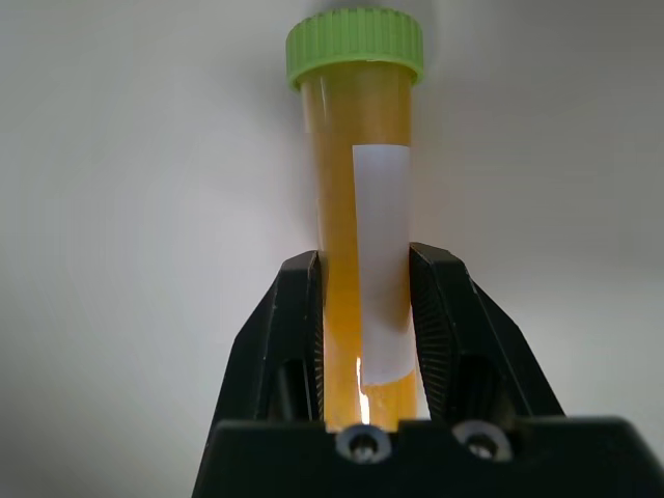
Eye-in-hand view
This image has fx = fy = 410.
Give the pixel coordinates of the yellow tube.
(358, 208)
